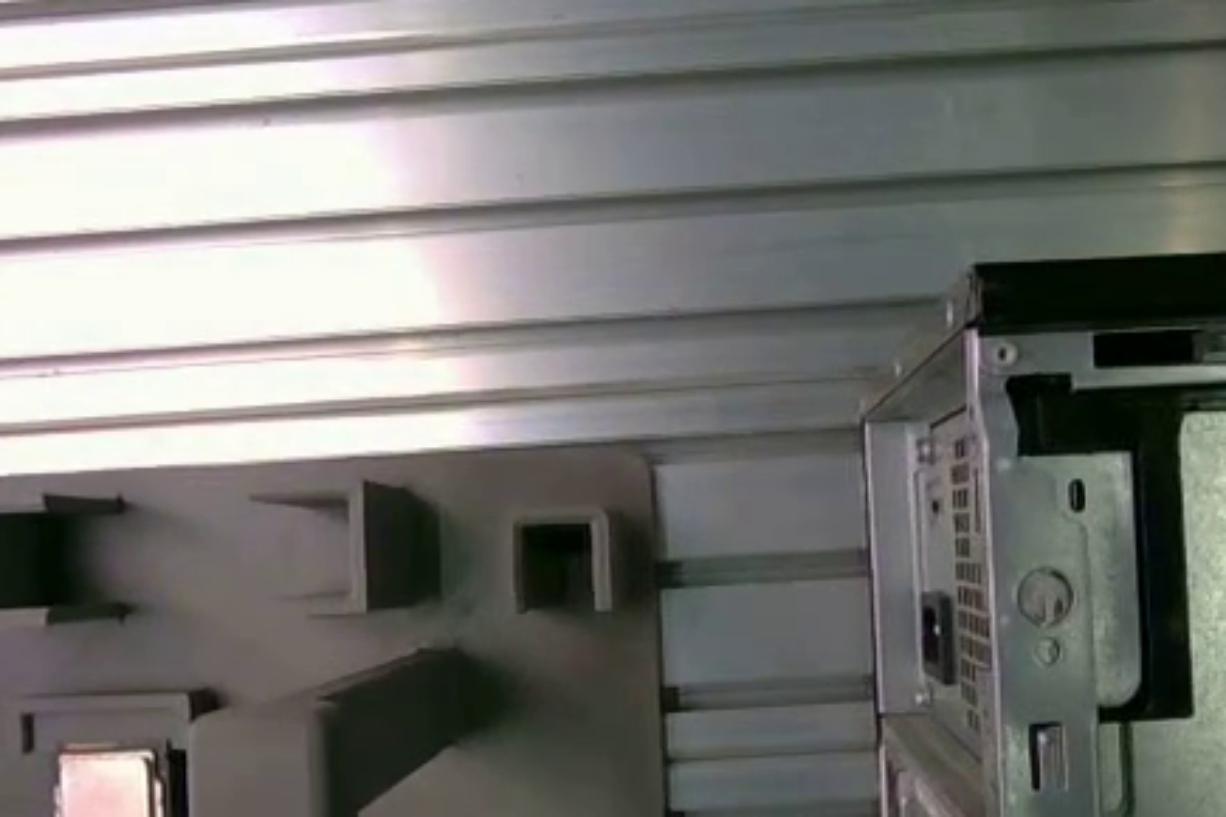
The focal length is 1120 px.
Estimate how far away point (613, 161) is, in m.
0.363
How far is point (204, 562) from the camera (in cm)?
35.7
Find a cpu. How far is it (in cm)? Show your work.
Location: (111, 801)
Endpoints: (54, 802), (162, 802)
Span in the image = 162 - 54 = 108 px
Physical span ≈ 3.3 cm
Depth = focal length × physical span / span in the image = 1120 × 3.3 / 108 = 34.2 cm
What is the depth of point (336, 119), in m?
0.366
